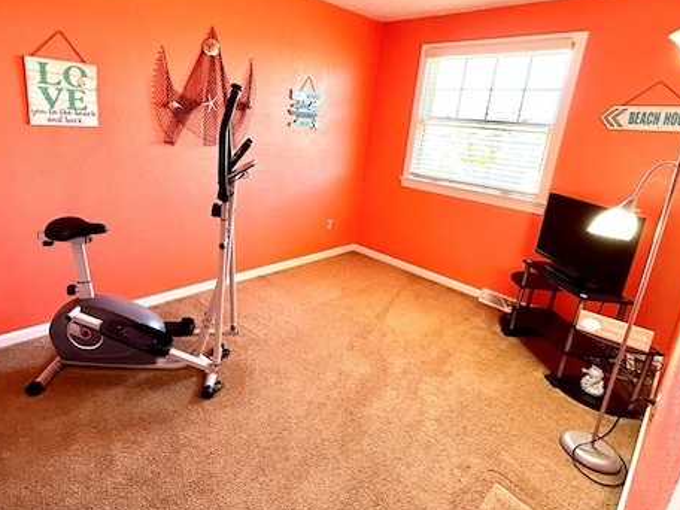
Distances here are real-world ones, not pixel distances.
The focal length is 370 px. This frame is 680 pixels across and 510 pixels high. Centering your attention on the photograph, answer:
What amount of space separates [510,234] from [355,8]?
94.8 inches

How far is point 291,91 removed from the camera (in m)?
3.05

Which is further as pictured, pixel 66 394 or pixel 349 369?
pixel 349 369

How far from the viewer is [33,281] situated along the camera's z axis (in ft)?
6.73

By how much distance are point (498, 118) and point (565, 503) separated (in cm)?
266

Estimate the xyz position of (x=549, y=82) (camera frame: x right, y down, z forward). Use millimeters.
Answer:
(1570, -1337, 2968)

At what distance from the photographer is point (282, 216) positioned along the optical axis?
3.45 metres

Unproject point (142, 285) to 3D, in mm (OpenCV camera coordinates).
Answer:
(-1459, 216, 2602)

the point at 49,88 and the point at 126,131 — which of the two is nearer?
the point at 49,88

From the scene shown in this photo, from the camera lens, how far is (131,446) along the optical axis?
1.62 meters

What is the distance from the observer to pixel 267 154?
3.07m

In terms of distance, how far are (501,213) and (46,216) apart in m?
3.34

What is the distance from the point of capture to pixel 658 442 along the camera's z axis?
4.25 feet

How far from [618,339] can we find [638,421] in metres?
0.49

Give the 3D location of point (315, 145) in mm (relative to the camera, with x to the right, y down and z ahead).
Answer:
(-259, -1060, 3475)

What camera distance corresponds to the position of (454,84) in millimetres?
3431

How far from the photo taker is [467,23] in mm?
3168

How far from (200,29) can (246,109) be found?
0.64 metres

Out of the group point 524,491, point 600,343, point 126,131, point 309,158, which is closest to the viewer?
point 524,491

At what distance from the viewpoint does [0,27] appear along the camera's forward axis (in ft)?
5.16

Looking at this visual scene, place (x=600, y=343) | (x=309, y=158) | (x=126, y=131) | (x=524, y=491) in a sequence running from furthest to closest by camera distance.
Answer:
(x=309, y=158) > (x=600, y=343) > (x=126, y=131) > (x=524, y=491)

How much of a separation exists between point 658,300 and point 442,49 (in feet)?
8.14

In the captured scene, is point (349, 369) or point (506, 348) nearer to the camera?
point (349, 369)
